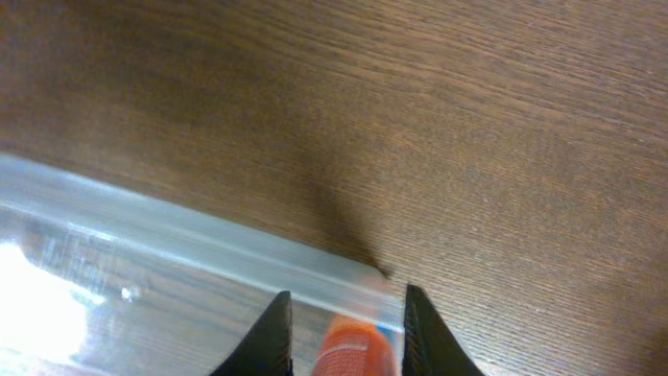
- pixel (46, 16) camera distance: 0.207m
- pixel (527, 18) range from camera: 0.199m
- camera-to-pixel (32, 339) distance: 0.207m
